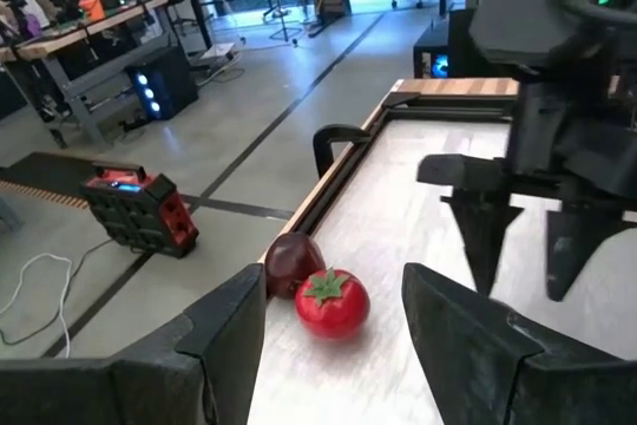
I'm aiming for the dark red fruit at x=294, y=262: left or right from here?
left
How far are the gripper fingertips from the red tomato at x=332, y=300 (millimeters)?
248
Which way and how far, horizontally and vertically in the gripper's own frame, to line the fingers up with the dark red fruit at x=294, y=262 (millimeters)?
left: 16; down: 128
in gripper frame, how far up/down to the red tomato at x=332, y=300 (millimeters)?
down: 136
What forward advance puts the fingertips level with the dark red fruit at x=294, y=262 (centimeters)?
26.6
